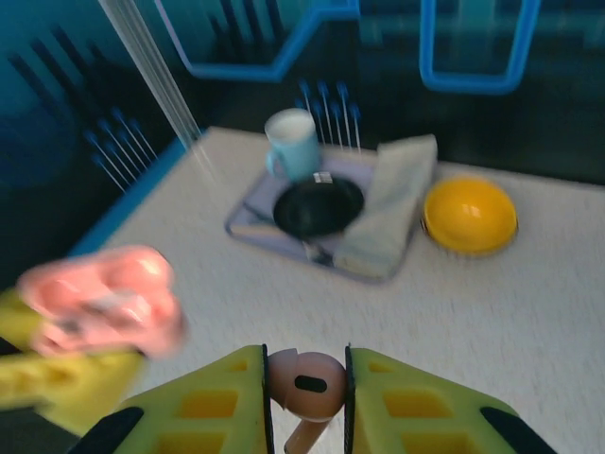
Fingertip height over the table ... 37.1 cm
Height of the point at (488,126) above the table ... 7.9 cm
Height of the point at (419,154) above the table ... 5.8 cm
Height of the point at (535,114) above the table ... 10.7 cm
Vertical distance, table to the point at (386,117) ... 7.7 cm
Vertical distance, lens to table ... 46.3 cm
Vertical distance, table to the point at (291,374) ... 38.2 cm
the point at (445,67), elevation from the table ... 17.1 cm
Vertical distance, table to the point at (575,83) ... 15.5 cm
